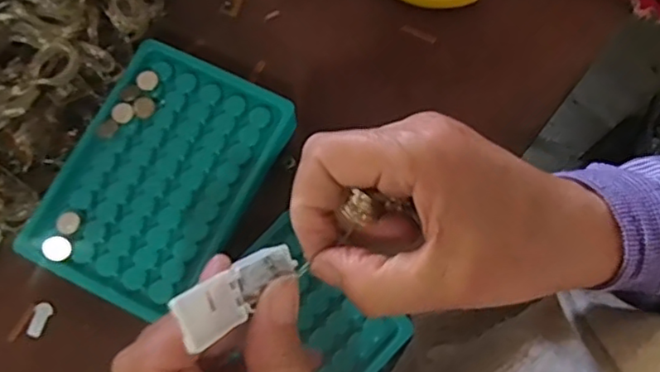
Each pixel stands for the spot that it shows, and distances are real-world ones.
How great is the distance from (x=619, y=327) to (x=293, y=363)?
152 mm

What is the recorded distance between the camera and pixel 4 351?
344 millimetres

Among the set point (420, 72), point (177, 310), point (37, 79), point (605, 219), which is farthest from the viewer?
point (420, 72)

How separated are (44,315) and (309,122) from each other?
0.176 metres

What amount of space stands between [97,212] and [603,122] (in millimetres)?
806

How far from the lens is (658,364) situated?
0.800ft

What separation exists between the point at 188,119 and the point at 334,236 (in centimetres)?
13.9

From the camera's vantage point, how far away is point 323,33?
0.371 metres

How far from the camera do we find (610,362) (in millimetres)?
261

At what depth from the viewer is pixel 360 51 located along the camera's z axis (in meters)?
0.366

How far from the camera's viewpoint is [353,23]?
37.1 cm

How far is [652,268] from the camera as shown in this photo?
24.3 cm

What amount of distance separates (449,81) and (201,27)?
0.508 feet

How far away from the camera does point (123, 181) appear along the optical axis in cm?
33.7

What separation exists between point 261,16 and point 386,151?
19.0 cm

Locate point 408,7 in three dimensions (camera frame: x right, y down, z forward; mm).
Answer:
(50, -112, 375)

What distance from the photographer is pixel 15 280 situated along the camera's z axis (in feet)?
1.155

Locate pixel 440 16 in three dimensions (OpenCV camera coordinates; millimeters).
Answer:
(69, -107, 372)

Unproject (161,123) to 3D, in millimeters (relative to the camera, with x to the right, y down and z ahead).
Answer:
(-92, -35, 343)

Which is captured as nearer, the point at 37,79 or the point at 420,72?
the point at 37,79

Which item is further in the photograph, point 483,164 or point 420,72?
point 420,72

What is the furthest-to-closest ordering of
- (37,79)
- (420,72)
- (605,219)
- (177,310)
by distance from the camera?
(420,72) > (37,79) > (605,219) > (177,310)

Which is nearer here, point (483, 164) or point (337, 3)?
point (483, 164)
